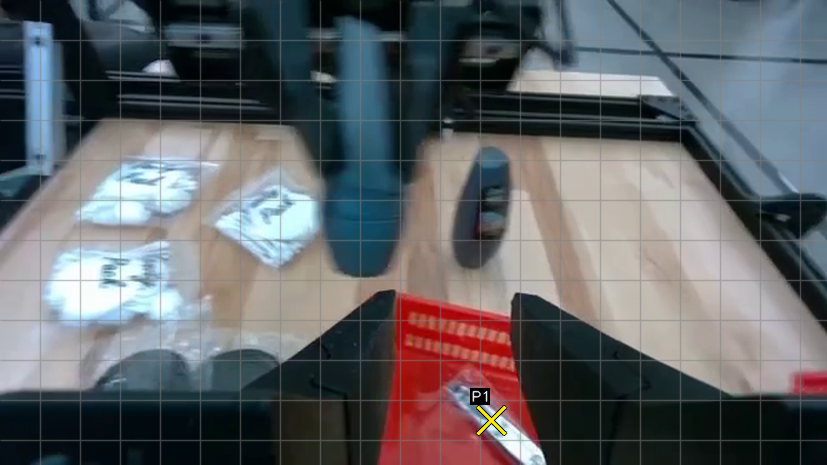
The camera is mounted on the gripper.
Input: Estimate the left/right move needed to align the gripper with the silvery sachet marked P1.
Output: Roughly 0.040 m to the right for the silvery sachet marked P1.
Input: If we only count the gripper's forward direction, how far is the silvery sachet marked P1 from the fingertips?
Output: About 0.122 m along the axis.
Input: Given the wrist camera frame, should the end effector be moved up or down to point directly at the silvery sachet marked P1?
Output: The answer is down.
